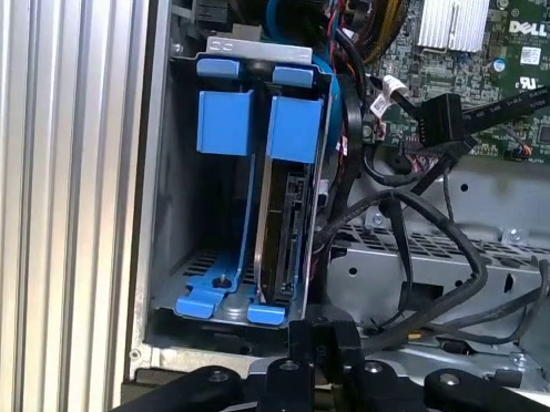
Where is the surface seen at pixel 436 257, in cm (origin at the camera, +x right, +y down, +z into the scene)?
(9.4, 3.0, 25.2)

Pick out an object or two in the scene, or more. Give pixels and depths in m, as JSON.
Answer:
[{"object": "disk", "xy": [288, 223], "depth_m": 0.196}, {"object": "black plug", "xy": [442, 115], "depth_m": 0.122}]

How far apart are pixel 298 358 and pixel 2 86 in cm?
34.2

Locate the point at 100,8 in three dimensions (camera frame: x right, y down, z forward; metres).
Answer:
(-0.134, -0.152, 0.336)

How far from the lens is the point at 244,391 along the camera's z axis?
110mm

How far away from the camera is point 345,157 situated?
0.726 feet

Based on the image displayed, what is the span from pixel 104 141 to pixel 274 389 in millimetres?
297

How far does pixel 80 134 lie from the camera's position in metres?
0.348

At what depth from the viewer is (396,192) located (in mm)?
263

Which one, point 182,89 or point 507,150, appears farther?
point 507,150

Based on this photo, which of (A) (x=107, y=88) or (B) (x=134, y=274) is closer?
(B) (x=134, y=274)

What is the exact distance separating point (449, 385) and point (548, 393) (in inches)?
5.45

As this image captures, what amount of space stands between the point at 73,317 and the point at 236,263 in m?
0.098

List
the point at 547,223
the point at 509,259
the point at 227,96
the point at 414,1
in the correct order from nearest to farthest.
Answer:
the point at 227,96, the point at 509,259, the point at 414,1, the point at 547,223

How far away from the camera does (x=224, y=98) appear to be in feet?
0.602

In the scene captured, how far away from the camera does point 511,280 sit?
0.242m

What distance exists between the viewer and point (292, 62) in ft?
0.594

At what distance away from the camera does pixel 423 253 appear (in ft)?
0.852
